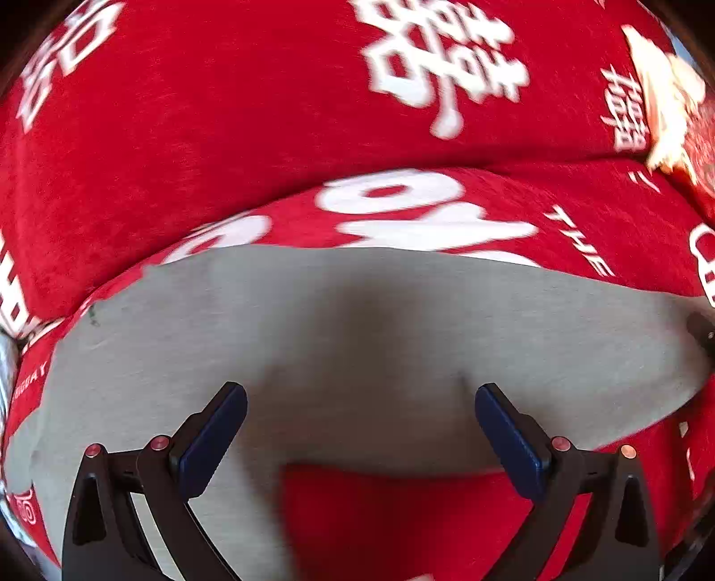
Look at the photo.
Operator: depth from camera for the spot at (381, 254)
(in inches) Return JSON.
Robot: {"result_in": 7}
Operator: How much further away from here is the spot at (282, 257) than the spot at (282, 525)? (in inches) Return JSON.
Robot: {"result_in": 4}
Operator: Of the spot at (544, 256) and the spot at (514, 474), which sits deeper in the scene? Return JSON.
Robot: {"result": "spot at (544, 256)"}
